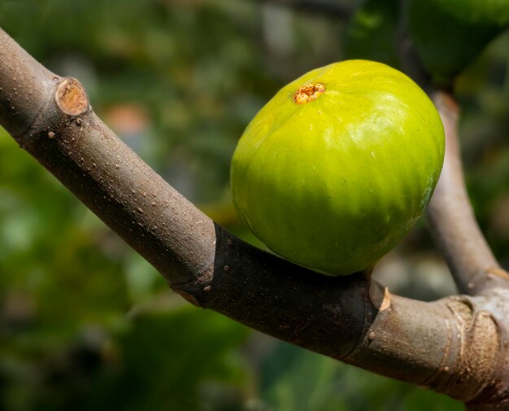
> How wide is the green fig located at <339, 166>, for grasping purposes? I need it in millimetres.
43
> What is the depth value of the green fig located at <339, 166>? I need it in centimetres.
24.6
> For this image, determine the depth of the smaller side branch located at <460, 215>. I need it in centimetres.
31.3
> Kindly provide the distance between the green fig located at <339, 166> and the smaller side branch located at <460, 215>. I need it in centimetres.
7.5
